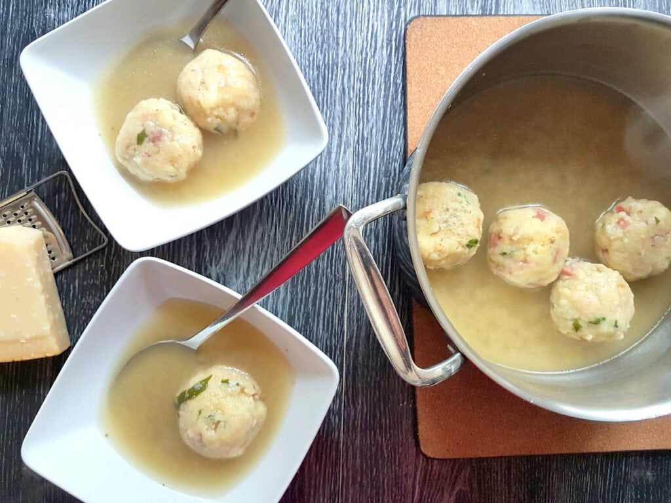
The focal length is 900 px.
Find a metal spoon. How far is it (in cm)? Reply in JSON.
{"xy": [273, 276], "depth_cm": 61.3}
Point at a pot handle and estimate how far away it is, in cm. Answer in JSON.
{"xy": [384, 301], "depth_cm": 52.3}
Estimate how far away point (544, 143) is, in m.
0.67
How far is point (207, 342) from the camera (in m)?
0.66
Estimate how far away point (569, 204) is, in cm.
66.7
